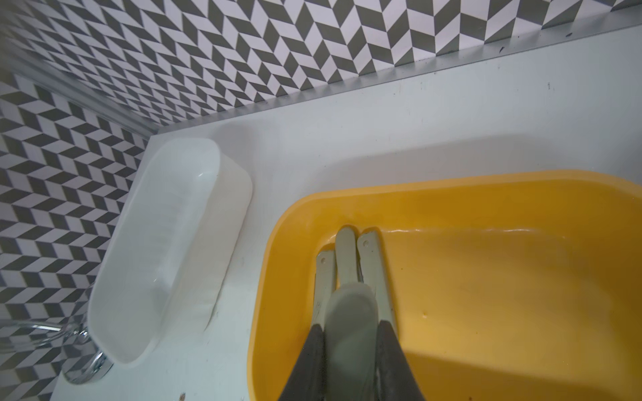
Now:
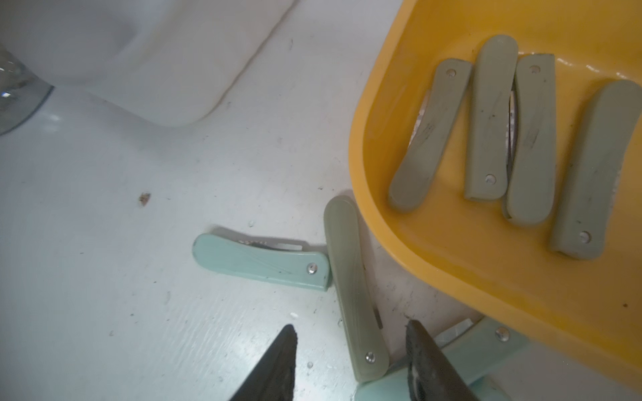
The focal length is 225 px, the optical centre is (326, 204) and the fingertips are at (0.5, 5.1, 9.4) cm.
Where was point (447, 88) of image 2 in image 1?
[323, 271]
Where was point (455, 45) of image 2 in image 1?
[324, 239]
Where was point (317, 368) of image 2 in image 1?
out of view
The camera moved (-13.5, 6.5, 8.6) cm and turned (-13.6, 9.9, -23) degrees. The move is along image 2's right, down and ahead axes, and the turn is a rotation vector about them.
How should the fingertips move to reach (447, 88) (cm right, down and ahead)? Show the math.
Match in image 1: (323, 271)
Lens distortion: small
With the camera's turn undone = (323, 271) rotated by (13.6, -9.9, 23) degrees = (270, 204)
Disparity in x = 270 − 447 = -177 px
Pixels from centre = 270 − 326 = -56 px
Depth = (focal length × move right − pixels from centre × move ahead) ÷ disparity = (225 × (-13.5) − (-56) × 8.6) ÷ (-177) = (-3037.5 − (-481.6)) ÷ (-177) = -2555.9 ÷ (-177) = 14.4 cm
Right of the camera ≈ 7.7 cm
Down from the camera ≈ -7.0 cm
From the fingertips = (right, down, depth) − fingertips = (7.7, -7.0, 14.4) − (0.5, 5.1, 9.4) = (7.2, -12.1, 5.0) cm
Between the fingers? no
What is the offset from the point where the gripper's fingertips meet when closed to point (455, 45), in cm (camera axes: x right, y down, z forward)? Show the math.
Match in image 1: (324, 239)
Lens distortion: small
With the camera's turn undone = (324, 239) rotated by (13.6, -9.9, 23) degrees = (283, 175)
Disparity in x = 283 − 455 = -172 px
Pixels from centre = 283 − 326 = -43 px
Depth = (focal length × move right − pixels from centre × move ahead) ÷ disparity = (225 × (-13.5) − (-43) × 8.6) ÷ (-172) = (-3037.5 − (-369.8)) ÷ (-172) = -2667.7 ÷ (-172) = 15.5 cm
Right of the camera ≈ 8.9 cm
Down from the camera ≈ -10.2 cm
From the fingertips = (right, down, depth) − fingertips = (8.9, -10.2, 15.5) − (0.5, 5.1, 9.4) = (8.4, -15.3, 6.1) cm
Between the fingers? no
